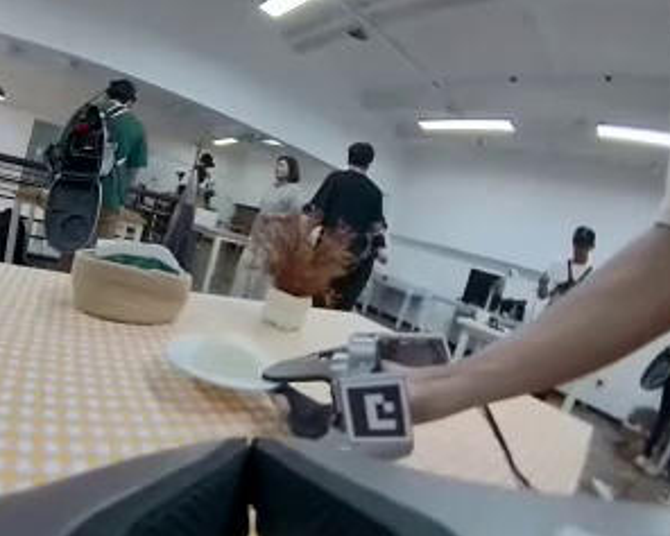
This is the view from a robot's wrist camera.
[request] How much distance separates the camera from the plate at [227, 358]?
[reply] 39.3 cm
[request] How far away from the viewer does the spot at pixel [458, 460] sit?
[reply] 40.3 cm
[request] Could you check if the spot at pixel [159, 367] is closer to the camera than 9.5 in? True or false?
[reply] false
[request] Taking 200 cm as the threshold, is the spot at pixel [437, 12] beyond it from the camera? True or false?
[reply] true
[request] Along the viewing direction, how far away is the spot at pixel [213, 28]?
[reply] 313.8 cm
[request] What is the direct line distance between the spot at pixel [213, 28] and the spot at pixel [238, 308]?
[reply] 376.3 cm
